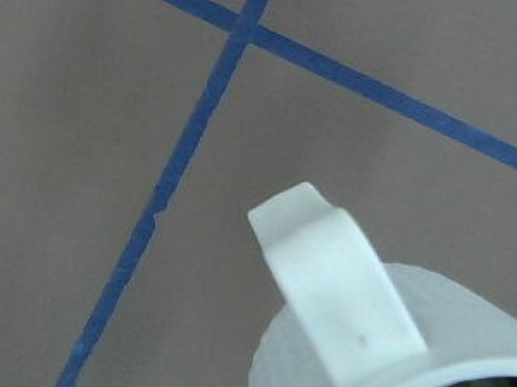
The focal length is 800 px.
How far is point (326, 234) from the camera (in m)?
0.150
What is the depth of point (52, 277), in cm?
40.2
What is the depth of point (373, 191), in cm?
39.8
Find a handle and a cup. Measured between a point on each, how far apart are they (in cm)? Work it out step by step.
Handle: pixel (324, 264), depth ≈ 14.7 cm
Cup: pixel (369, 334), depth ≈ 13.9 cm
Difference in the image plane ≈ 1.3 cm
Depth difference = 14.7 - 13.9 = 0.8 cm
Total distance = √(difference in the image plane² + depth difference²) = √(1.3² + 0.8²) = 1.5 cm
